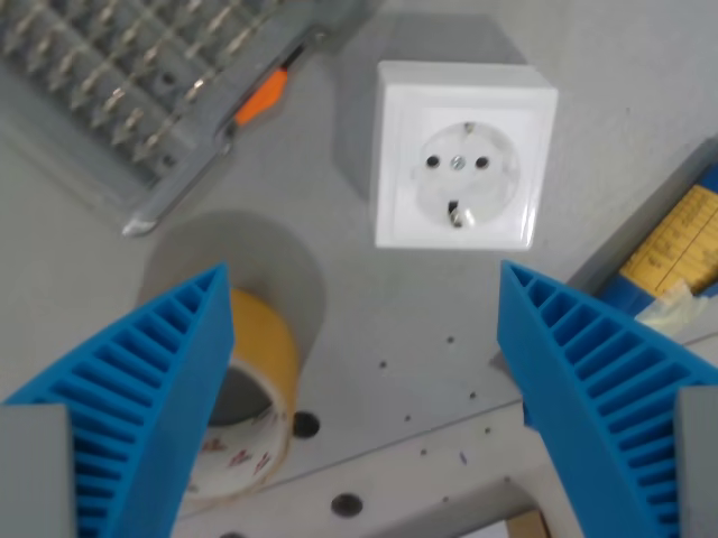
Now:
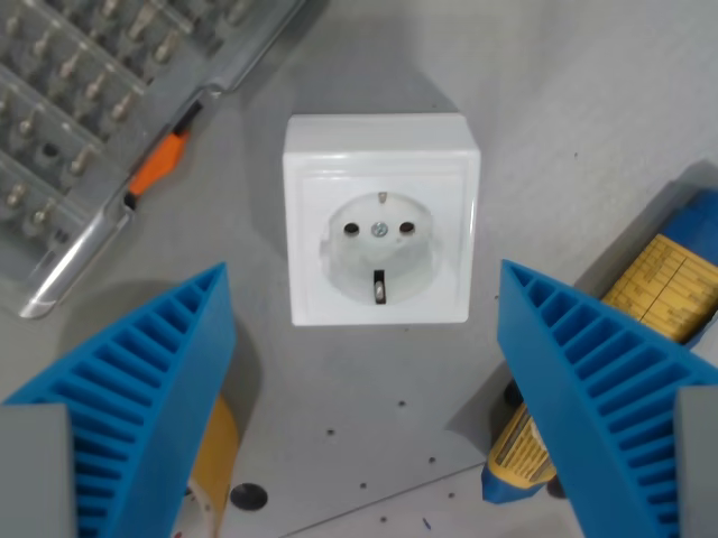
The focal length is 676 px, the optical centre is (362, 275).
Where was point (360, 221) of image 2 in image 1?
[442, 154]
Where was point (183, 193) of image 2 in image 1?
[275, 129]
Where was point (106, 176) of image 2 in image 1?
[215, 106]
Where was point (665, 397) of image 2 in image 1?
on the gripper
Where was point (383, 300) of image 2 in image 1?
[459, 225]
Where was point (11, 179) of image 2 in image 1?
[131, 104]
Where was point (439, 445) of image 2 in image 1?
[480, 381]
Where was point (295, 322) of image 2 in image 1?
[378, 243]
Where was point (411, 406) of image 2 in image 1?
[459, 342]
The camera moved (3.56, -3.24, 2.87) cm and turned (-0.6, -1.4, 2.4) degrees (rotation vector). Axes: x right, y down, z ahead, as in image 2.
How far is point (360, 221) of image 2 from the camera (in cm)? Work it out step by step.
In image 1: (442, 154)
Lens distortion: small
Without the rotation = (442, 154) rotated by (0.6, 1.4, -2.4) degrees = (454, 143)
Parallax in x = 454 - 360 = 94 px
Pixels from centre = 454 - 362 = 92 px
Depth = (focal length * move right - pixels from centre * move ahead) / parallax = (676 * 3.56 - 92 * 2.87) / 94 = (2406.56 - 264.04) / 94 = 2142.52 / 94 = 22.8 cm
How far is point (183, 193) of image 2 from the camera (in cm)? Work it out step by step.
In image 1: (275, 129)
Lens distortion: small
Without the rotation = (275, 129) rotated by (0.6, 1.4, -2.4) degrees = (285, 125)
Parallax in x = 285 - 183 = 102 px
Pixels from centre = 285 - 362 = -77 px
Depth = (focal length * move right - pixels from centre * move ahead) / parallax = (676 * 3.56 - (-77) * 2.87) / 102 = (2406.56 - (-220.99)) / 102 = 2627.55 / 102 = 25.8 cm
